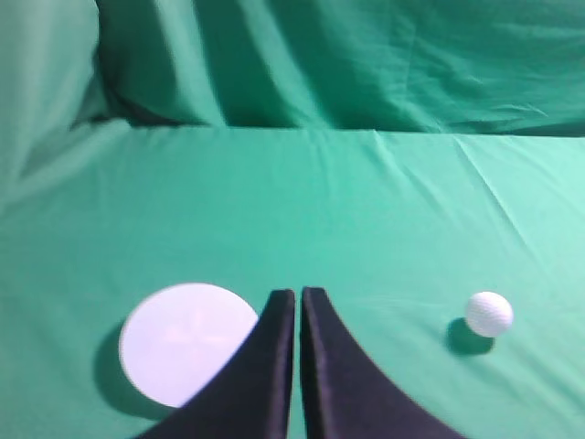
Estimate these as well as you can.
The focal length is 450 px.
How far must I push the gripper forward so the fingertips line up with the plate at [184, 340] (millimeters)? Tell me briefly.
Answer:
213 mm forward.
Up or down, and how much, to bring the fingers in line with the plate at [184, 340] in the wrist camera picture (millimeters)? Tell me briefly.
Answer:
Should be 172 mm down.
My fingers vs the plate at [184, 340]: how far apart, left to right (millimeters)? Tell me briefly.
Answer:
Maybe 95 mm left.
